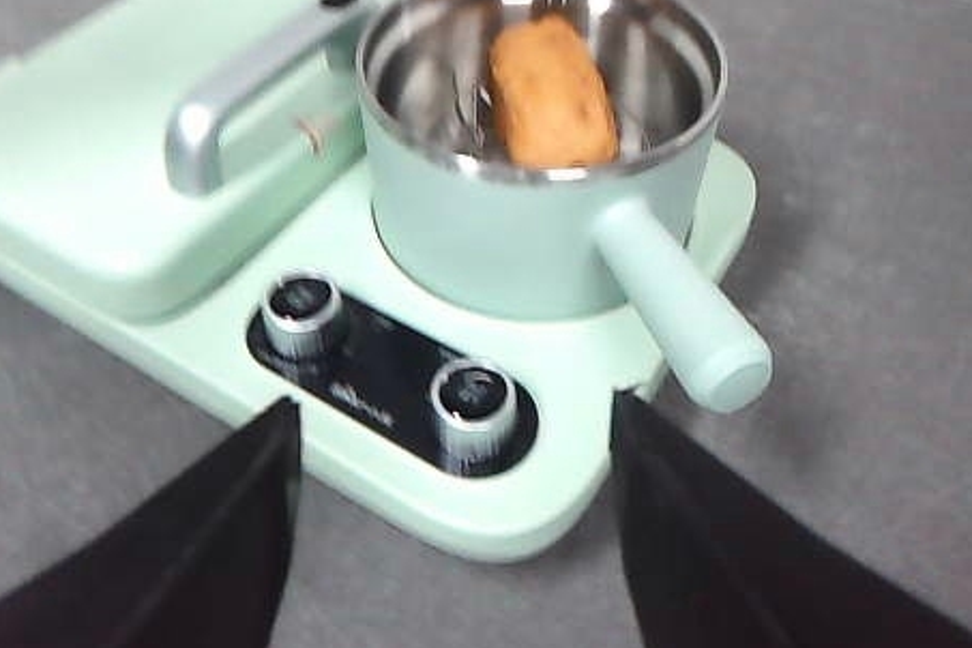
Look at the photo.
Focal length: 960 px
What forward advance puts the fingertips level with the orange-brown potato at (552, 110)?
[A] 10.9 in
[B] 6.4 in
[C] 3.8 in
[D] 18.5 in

[A]

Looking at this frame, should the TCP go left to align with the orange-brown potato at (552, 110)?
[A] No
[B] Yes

[A]

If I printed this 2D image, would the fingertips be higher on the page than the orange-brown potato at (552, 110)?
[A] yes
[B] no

[B]

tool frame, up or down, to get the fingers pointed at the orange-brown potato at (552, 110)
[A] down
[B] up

[A]

